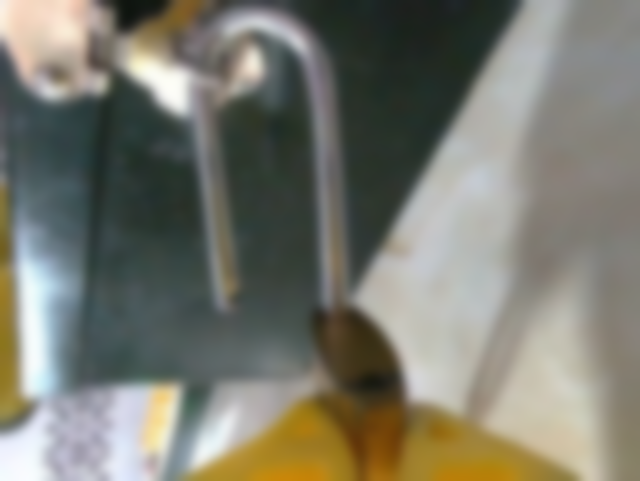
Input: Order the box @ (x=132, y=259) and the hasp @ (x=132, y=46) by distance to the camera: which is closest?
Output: The hasp.
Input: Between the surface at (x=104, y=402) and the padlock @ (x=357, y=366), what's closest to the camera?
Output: The padlock @ (x=357, y=366).
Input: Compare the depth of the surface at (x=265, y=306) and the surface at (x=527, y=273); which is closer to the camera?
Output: The surface at (x=527, y=273).
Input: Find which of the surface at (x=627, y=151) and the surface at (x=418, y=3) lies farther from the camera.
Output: The surface at (x=418, y=3).
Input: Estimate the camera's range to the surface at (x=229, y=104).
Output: 10.6 cm.
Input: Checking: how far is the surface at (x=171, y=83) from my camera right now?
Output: 9.3 cm.
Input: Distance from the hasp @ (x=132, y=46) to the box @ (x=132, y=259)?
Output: 6.0 cm.
